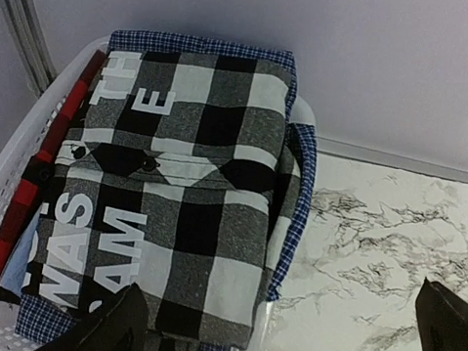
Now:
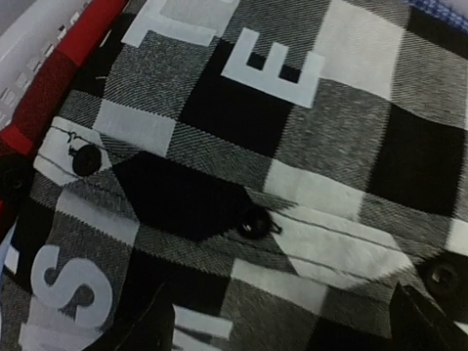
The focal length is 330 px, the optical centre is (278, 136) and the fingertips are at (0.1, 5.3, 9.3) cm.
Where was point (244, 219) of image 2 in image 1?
[144, 163]
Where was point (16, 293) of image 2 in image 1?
[46, 223]
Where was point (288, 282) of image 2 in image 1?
[167, 188]
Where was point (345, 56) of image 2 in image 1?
[185, 89]
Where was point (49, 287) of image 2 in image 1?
[64, 213]
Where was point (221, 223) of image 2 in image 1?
[135, 166]
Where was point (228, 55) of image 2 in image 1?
[133, 100]
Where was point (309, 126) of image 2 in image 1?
[168, 121]
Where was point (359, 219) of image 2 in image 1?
[192, 154]
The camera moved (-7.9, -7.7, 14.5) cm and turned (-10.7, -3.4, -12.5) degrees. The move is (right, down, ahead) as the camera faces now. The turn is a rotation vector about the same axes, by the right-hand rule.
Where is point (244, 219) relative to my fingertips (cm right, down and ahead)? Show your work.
In image 1: (144, 163)
Lens distortion: small
Corrected for the turn = (144, 163) rotated by (10.7, 3.4, 12.5) degrees = (169, 74)
Parallax in y = 74 - 219 = -145 px
Pixels from centre = 74 - 136 = -62 px
Depth = (focal length × move down - pixels from centre × move ahead) / parallax = (330 × (-7.7) - (-62) × 14.5) / (-145) = (-2541 - (-899)) / (-145) = -1642 / (-145) = 11.3 cm
Right of the camera = (x - centre x) × depth / focal length = (244 - 278) × 11.3 / 330 = -1.2 cm
Down from the camera = (y - centre y) × depth / focal length = (219 - 136) × 11.3 / 330 = 2.8 cm
From the fingertips = (right, down, depth) - fingertips = (-1.2, 2.8, 11.3) - (0.1, 5.3, 9.3) = (-1.3, -2.5, 2.0) cm
Between the fingers? no
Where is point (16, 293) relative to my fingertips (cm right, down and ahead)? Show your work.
In image 1: (46, 223)
Lens distortion: too large to triangulate
Depth ≈ 9.5 cm
Right of the camera ≈ -10.8 cm
Down from the camera ≈ 6.5 cm
From the fingertips = (right, down, depth) - fingertips = (-10.8, 6.5, 9.5) - (0.1, 5.3, 9.3) = (-10.9, 1.2, 0.2) cm
Between the fingers? no
